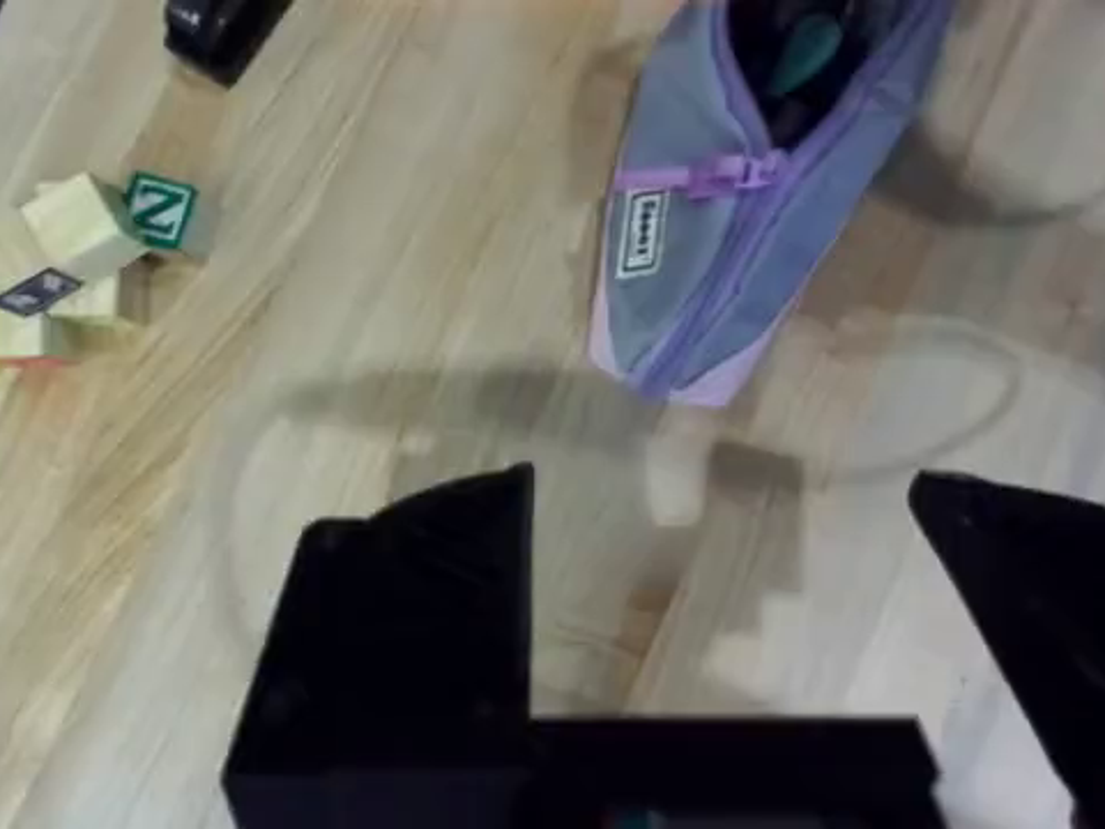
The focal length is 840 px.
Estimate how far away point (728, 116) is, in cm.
31.8
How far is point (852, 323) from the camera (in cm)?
39.8
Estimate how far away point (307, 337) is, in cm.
39.2
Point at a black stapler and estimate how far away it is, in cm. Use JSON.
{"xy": [222, 47], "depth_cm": 38.6}
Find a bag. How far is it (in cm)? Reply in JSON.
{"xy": [737, 187], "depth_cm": 31.1}
